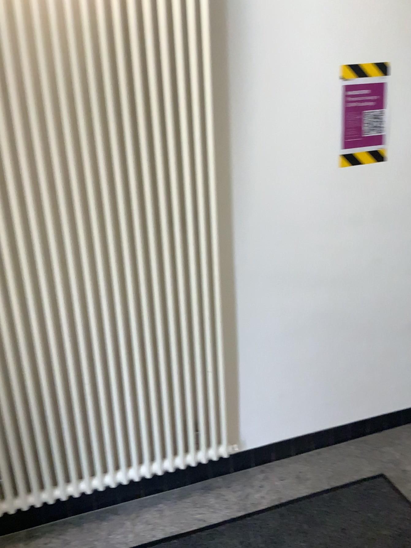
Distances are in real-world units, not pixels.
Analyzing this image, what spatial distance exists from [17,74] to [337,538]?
1.88 m

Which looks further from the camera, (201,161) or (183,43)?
(201,161)

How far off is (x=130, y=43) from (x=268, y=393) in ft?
4.73

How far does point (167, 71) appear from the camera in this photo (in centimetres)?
153

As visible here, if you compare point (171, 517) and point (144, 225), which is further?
point (171, 517)

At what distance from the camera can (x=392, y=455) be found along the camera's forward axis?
2178 millimetres

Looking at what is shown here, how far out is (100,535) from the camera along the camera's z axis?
1.86 metres

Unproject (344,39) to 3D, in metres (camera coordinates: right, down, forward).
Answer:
(0.50, -0.84, 1.74)

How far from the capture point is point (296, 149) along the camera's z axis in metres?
1.81

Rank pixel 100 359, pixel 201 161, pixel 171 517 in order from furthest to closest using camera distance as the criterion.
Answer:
pixel 171 517, pixel 100 359, pixel 201 161

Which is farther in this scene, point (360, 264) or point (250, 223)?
point (360, 264)

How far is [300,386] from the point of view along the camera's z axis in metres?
2.13

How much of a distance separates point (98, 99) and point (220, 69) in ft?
1.41

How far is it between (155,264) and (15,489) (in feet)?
3.20

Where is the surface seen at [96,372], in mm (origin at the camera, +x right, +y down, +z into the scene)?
(-398, 359, 1791)

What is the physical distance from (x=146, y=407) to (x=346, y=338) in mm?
905

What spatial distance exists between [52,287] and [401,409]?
67.4 inches

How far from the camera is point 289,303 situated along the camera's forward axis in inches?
78.7

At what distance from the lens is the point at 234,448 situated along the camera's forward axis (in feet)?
6.83

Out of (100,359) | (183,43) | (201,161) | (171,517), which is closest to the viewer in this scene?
(183,43)

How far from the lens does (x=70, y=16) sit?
1.45 m

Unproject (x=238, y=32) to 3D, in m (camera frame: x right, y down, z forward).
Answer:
(0.11, -0.81, 1.63)

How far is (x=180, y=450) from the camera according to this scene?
6.54 feet
